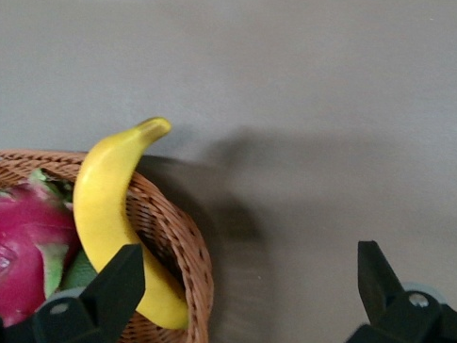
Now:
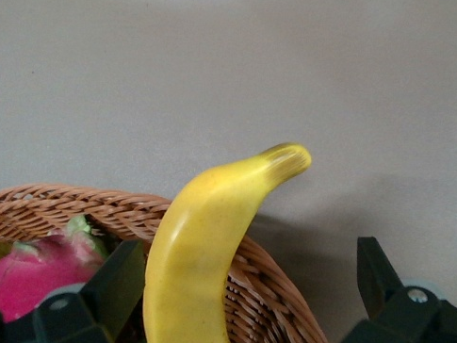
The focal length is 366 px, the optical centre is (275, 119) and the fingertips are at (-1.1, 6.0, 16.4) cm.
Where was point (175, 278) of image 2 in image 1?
[88, 208]
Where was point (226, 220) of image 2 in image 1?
[115, 169]
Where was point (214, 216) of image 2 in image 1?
[107, 168]
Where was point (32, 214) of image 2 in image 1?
[5, 170]
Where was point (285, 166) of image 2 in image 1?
[151, 133]
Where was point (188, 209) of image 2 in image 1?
[91, 165]
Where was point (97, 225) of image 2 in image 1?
[51, 174]
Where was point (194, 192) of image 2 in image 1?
[93, 154]
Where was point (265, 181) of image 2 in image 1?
[139, 143]
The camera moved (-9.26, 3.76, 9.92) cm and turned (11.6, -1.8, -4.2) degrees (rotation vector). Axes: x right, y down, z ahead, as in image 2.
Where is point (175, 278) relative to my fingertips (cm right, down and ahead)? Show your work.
Same point in image 1: (88, 208)
Lens distortion: small
Without the rotation = (88, 208) rotated by (-11.6, 1.8, 4.2) degrees = (81, 275)
Disparity in x = 81 - 175 = -94 px
Pixels from centre = 81 - 275 = -194 px
Depth = (focal length · move right - pixels from centre · move ahead) / disparity = (366 · (-9.26) - (-194) · 9.92) / (-94) = (-3389.16 - (-1924.48)) / (-94) = -1464.68 / (-94) = 15.6 cm
Right of the camera = (x - centre x) · depth / focal length = (175 - 275) · 15.6 / 366 = -4.3 cm
Down from the camera = (y - centre y) · depth / focal length = (278 - 119) · 15.6 / 366 = 6.8 cm
Offset = (right, down, depth) - fingertips = (-4.3, 6.8, 15.6) - (-1.1, 6.0, 16.4) = (-3.2, 0.8, -0.8) cm
Between the fingers? maybe
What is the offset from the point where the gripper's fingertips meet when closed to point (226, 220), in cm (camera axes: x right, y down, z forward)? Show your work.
Same point in image 1: (115, 169)
Lens distortion: small
Without the rotation = (115, 169) rotated by (-11.6, 1.8, 4.2) degrees = (115, 234)
Disparity in x = 115 - 226 = -111 px
Pixels from centre = 115 - 275 = -160 px
Depth = (focal length · move right - pixels from centre · move ahead) / disparity = (366 · (-9.26) - (-160) · 9.92) / (-111) = (-3389.16 - (-1587.2)) / (-111) = -1801.96 / (-111) = 16.2 cm
Right of the camera = (x - centre x) · depth / focal length = (226 - 275) · 16.2 / 366 = -2.2 cm
Down from the camera = (y - centre y) · depth / focal length = (220 - 119) · 16.2 / 366 = 4.5 cm
Offset = (right, down, depth) - fingertips = (-2.2, 4.5, 16.2) - (-1.1, 6.0, 16.4) = (-1.1, -1.5, -0.2) cm
Between the fingers? maybe
